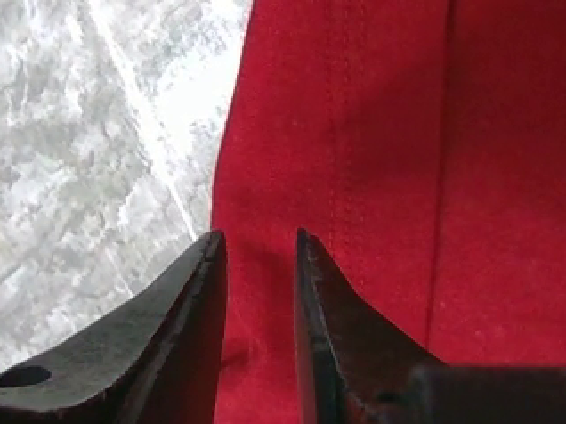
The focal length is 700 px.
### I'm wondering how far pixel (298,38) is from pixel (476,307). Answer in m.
0.079

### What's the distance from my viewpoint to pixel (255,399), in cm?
20.0

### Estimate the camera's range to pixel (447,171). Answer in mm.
158

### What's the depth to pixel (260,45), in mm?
156

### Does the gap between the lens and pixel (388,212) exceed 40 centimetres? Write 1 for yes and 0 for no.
0

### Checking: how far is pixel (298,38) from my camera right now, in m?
0.152

